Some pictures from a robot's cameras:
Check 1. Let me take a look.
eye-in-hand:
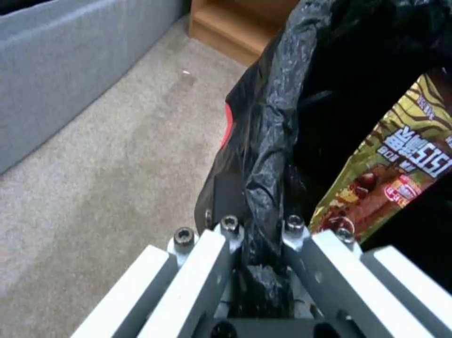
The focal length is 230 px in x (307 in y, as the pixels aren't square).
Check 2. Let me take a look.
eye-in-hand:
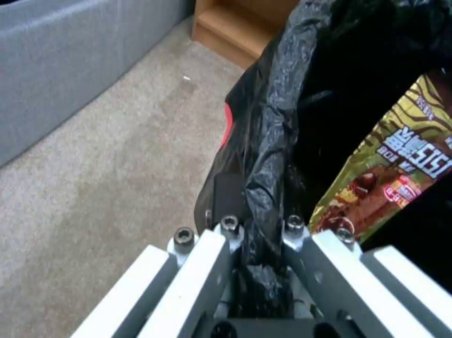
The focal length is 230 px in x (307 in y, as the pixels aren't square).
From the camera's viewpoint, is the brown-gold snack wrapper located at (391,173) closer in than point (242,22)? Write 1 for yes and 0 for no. 1
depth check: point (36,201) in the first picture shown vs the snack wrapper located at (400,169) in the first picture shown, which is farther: point (36,201) in the first picture shown
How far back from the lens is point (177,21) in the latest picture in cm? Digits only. 85.9
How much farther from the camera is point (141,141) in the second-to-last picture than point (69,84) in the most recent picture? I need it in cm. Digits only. 8.5
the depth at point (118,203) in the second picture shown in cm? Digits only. 44.2
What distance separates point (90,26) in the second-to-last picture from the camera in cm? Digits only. 49.1
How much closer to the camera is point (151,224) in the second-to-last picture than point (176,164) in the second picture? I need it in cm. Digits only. 8.8
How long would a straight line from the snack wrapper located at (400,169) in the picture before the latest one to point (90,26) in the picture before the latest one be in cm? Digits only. 57.7
